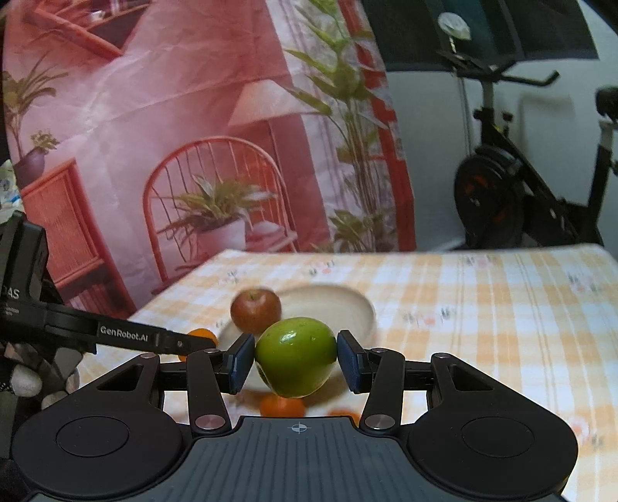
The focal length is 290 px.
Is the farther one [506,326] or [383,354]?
[506,326]

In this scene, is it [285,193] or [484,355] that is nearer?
[484,355]

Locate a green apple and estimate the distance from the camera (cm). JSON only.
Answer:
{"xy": [296, 356], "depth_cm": 12.4}

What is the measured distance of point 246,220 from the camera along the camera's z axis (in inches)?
31.85

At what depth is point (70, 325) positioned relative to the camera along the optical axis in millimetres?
133

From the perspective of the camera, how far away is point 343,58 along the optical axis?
0.759 meters

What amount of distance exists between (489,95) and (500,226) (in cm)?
59.3

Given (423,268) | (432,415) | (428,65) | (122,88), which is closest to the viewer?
(432,415)

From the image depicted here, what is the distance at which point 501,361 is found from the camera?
22.0cm

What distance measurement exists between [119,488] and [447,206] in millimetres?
1685

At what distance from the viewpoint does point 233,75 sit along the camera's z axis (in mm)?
657

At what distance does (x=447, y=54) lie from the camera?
0.864 m

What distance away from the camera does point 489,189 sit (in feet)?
3.419

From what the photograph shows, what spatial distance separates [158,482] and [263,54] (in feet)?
3.018

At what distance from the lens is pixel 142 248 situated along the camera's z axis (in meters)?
0.707

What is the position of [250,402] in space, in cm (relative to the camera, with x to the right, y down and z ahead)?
(-4.7, 13.8, 27.5)

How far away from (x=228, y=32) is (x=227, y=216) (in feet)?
1.845

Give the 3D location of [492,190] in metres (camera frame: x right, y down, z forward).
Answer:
(0.873, -0.353, 1.026)
